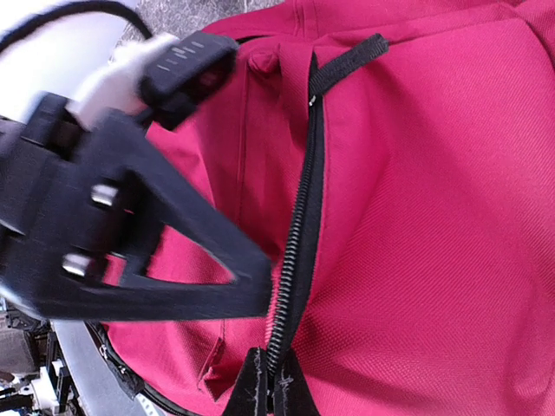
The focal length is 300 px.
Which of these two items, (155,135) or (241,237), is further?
(155,135)

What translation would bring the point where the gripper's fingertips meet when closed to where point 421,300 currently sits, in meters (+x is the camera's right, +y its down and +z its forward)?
(0.062, -0.014, 0.013)

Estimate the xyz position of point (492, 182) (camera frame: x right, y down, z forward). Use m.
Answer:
(0.095, -0.011, 0.102)

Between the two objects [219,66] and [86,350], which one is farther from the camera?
[86,350]

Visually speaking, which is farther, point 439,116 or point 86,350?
point 86,350

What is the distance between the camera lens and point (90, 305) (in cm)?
7.1

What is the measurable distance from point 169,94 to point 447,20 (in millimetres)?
153

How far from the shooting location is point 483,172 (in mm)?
105

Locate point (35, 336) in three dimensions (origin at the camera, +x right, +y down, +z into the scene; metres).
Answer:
(-2.095, 1.144, 1.906)

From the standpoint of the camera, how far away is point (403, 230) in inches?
4.68

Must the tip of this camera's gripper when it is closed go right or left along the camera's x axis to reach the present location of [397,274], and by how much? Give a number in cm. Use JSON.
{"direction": "right", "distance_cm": 5.3}

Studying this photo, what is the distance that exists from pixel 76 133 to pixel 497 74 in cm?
18.2

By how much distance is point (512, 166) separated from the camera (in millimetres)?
96

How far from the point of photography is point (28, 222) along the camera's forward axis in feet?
0.220

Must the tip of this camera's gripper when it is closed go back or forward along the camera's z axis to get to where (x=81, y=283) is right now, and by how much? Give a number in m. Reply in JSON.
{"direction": "back", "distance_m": 0.022}

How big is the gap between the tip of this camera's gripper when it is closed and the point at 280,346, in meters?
0.011

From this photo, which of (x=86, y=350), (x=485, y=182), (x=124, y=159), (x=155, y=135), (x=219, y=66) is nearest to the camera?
(x=124, y=159)

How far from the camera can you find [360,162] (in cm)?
12.1

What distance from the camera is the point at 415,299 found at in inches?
4.26

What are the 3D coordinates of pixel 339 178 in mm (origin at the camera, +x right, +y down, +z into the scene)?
(28, -12, 115)

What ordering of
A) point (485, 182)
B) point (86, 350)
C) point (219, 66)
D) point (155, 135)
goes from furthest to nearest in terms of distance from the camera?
point (86, 350)
point (155, 135)
point (219, 66)
point (485, 182)

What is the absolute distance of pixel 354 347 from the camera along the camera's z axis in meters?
0.113

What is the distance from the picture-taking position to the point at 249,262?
0.091 m

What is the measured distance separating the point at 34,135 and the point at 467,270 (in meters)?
0.167

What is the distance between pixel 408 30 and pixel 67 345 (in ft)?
2.774

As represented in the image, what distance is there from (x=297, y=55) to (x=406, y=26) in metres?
0.071
